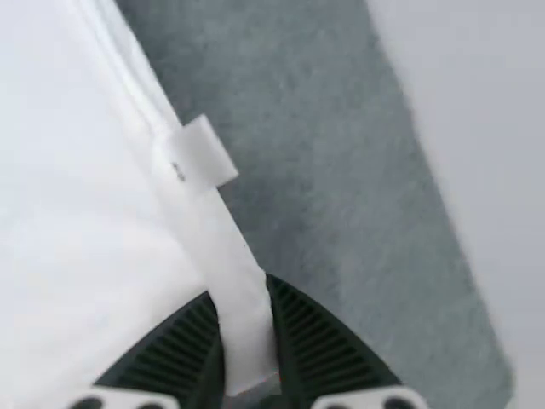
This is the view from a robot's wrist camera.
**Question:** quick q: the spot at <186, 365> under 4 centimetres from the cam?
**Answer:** No.

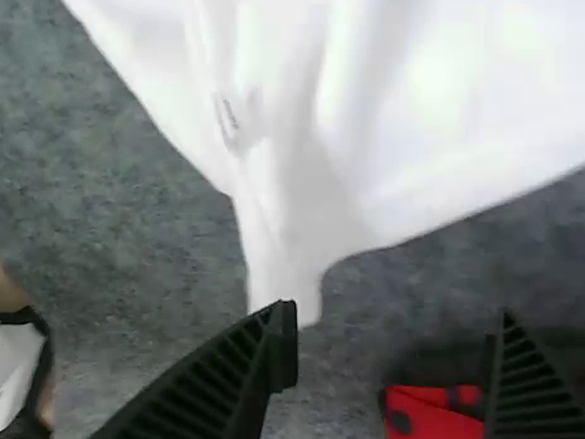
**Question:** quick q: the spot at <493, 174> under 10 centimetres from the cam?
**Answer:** No.

